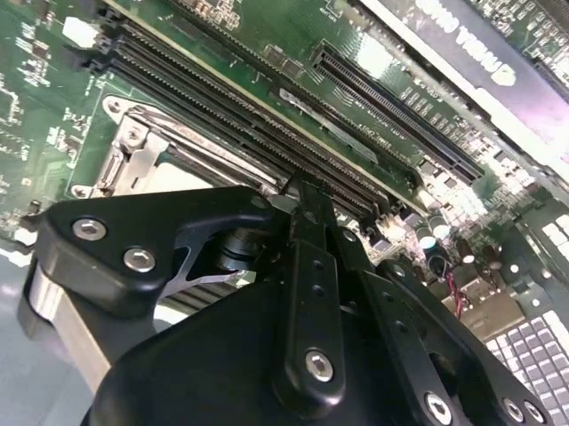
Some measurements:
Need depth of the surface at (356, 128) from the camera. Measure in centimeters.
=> approx. 15.4cm
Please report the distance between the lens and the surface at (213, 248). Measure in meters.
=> approx. 0.111m
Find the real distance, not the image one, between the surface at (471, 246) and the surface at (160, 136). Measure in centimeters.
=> approx. 17.0cm
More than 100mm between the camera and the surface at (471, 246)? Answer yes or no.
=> yes
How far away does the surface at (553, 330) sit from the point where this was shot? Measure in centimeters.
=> approx. 16.0cm
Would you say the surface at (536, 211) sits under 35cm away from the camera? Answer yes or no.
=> yes
